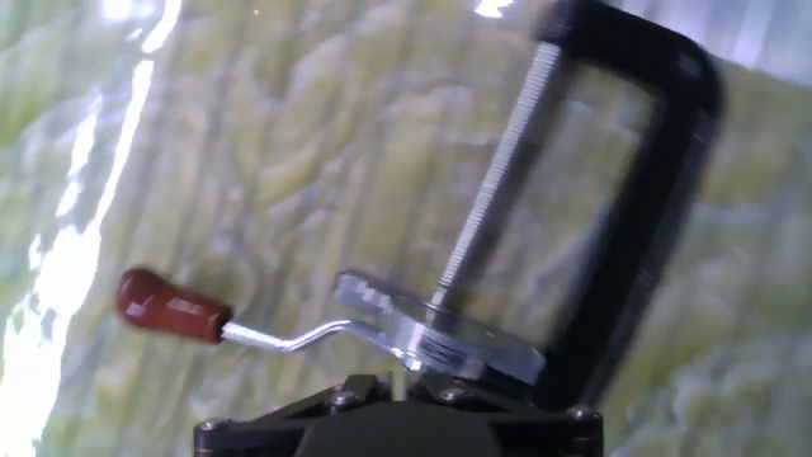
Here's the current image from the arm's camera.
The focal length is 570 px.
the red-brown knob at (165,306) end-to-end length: 7.3 cm
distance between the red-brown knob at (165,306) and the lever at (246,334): 5.6 cm
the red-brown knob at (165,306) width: 3.0 cm
